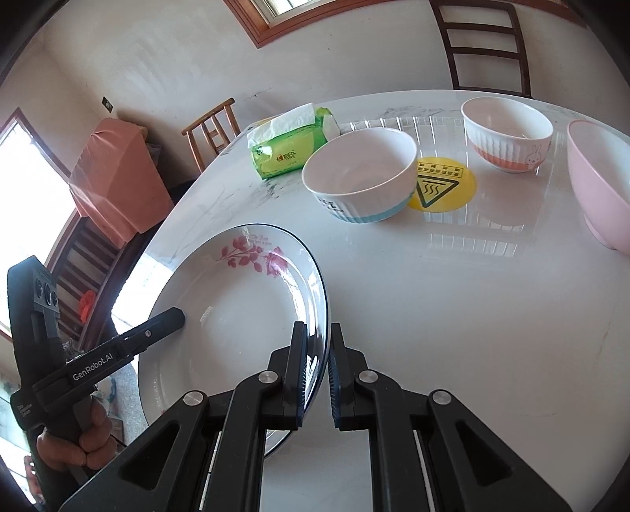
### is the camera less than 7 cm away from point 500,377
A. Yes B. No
B

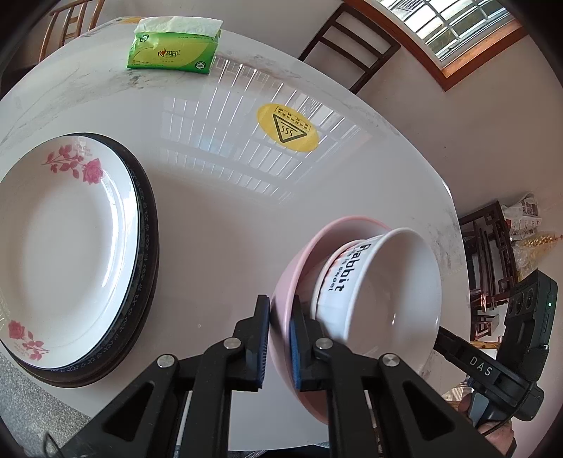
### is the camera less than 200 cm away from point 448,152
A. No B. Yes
B

